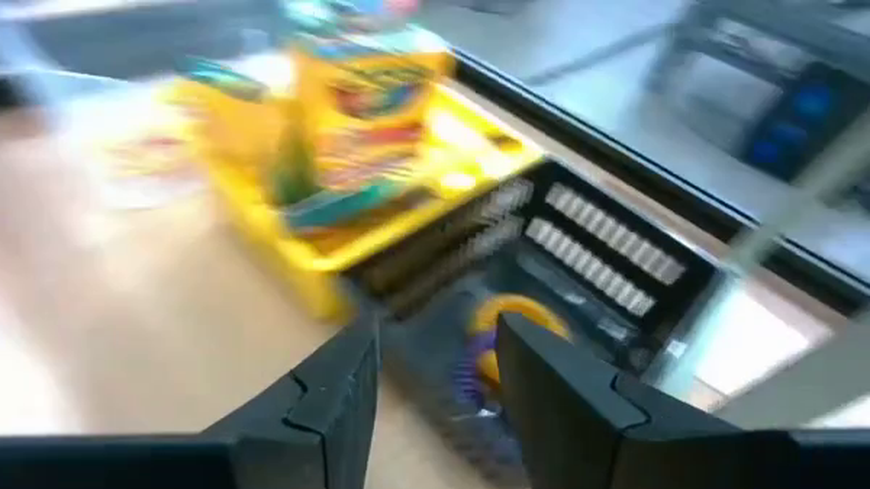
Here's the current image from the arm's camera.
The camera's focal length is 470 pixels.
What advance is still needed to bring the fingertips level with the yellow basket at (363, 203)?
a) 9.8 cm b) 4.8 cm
a
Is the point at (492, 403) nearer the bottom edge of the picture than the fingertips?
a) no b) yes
b
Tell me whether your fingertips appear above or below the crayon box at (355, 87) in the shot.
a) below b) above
a
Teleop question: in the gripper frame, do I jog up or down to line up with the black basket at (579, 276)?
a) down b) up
a
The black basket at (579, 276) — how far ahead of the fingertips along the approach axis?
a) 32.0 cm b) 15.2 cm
b
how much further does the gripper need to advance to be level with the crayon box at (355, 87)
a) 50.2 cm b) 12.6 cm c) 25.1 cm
b
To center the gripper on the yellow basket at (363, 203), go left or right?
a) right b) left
b
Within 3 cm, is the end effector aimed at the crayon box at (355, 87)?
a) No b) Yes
a
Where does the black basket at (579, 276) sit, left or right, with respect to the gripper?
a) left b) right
b
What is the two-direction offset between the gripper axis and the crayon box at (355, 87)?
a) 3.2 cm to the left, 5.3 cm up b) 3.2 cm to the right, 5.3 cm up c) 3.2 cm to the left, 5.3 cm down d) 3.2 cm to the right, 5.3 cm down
a
